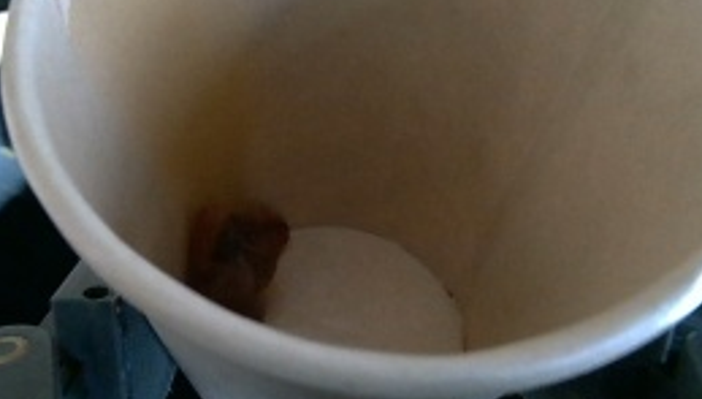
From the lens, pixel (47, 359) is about 6 cm away.
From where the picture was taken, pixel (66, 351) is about 7 cm away.
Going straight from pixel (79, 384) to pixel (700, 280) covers 7 cm.
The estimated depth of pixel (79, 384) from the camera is 7 cm.
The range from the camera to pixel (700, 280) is 5 cm.
